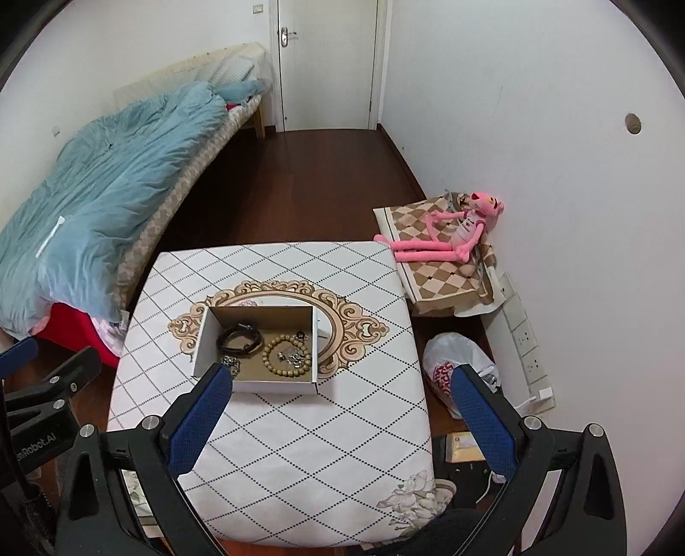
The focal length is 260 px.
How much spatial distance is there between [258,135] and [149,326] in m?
2.18

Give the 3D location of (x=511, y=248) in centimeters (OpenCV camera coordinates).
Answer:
(52.6, -13.1, 68.1)

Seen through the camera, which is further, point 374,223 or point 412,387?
point 374,223

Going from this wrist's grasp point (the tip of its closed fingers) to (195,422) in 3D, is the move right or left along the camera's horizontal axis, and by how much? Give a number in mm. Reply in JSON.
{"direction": "left", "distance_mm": 51}

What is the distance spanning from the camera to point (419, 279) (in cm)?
82.1

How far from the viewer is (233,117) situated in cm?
120.5

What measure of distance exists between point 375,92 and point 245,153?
1.25 m

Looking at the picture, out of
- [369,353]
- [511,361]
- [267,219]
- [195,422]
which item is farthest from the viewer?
[267,219]

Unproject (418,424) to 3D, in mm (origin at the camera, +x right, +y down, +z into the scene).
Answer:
(118, 203, 355)

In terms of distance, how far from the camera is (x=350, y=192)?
148.4 cm

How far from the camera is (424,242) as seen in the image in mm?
871

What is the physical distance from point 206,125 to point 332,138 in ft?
4.46

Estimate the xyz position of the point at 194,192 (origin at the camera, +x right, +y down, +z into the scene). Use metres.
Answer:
(-0.983, -0.666, 1.497)

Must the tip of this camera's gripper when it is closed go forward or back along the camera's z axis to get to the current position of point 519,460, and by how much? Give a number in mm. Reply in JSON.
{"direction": "back", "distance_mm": 77}

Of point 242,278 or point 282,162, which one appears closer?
point 242,278

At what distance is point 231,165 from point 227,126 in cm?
60.1

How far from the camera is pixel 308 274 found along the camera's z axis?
0.52m

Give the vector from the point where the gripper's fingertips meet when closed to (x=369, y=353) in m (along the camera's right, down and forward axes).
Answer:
(0.046, 0.066, 0.297)

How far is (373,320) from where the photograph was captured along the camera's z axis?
0.46 meters

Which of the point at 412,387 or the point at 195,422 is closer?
the point at 195,422

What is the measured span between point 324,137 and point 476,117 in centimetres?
162.2

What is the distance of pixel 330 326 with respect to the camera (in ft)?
1.49

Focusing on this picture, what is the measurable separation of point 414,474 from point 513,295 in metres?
0.62

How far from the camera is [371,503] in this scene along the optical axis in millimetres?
281

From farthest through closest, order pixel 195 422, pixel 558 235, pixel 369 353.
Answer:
1. pixel 558 235
2. pixel 369 353
3. pixel 195 422

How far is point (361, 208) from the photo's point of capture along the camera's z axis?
1.40 meters

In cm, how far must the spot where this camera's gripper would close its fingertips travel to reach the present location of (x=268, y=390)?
27.4
